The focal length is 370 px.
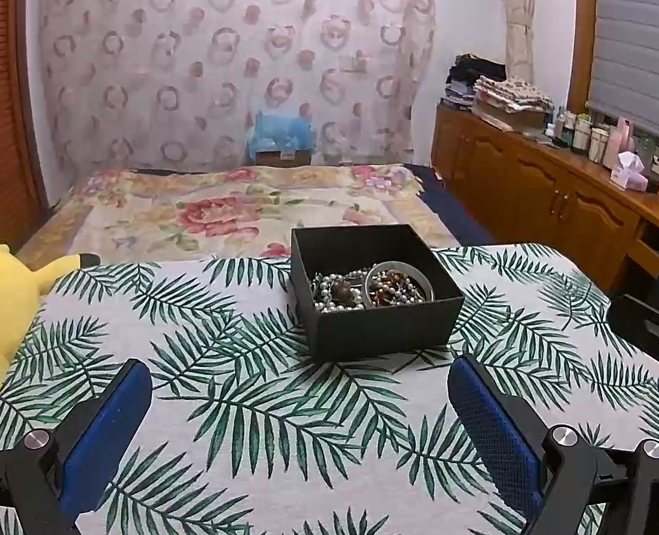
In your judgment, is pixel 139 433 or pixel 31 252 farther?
pixel 31 252

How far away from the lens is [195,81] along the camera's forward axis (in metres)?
1.760

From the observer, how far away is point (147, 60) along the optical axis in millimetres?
1617

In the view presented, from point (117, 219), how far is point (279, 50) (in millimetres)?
1360

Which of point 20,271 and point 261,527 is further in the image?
point 20,271

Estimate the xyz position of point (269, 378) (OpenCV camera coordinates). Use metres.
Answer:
(-0.047, 0.089, 0.282)

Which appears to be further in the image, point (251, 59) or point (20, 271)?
point (251, 59)

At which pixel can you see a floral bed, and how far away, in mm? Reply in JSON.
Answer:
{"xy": [240, 208], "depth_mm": 1187}

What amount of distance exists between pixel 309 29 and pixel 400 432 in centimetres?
210.0

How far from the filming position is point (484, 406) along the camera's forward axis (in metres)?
0.090

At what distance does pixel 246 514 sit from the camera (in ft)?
0.614

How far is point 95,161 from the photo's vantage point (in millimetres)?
1834

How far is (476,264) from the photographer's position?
447mm

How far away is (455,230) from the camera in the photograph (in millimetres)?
1169

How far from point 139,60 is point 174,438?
2.082 metres

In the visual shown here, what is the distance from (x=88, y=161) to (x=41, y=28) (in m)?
0.933

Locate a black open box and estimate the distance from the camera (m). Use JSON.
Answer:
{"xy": [379, 321], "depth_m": 0.284}

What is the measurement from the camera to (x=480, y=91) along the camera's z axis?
1687 mm

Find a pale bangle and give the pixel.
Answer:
[397, 271]

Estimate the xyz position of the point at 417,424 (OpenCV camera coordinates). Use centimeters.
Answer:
(6.7, 11.8, 25.5)
